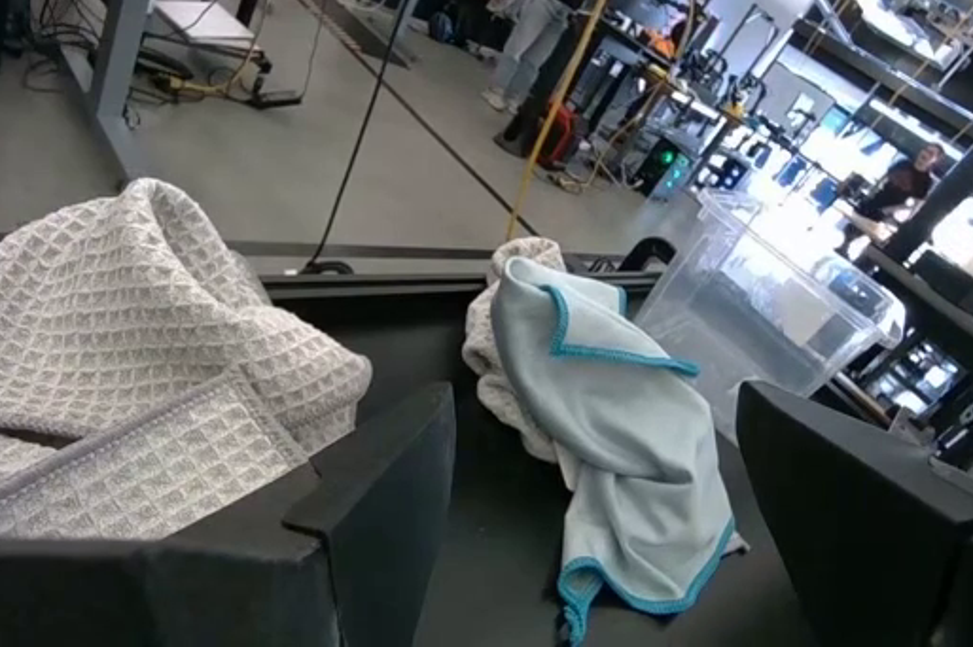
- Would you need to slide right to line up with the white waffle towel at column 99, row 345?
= No.
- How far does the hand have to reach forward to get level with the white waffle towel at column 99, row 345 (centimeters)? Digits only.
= 11
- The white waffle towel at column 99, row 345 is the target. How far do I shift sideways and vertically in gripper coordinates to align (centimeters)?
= 17 left, then 3 down
